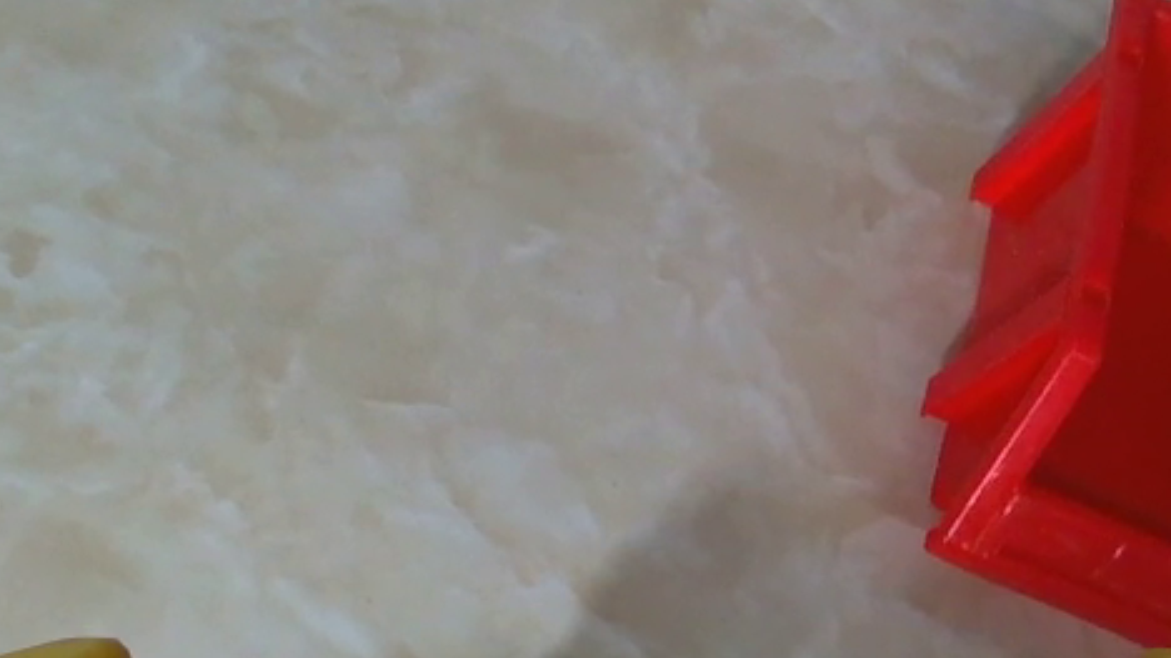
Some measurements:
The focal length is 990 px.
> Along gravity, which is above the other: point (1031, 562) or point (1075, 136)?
point (1075, 136)
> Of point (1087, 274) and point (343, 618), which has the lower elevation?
point (343, 618)
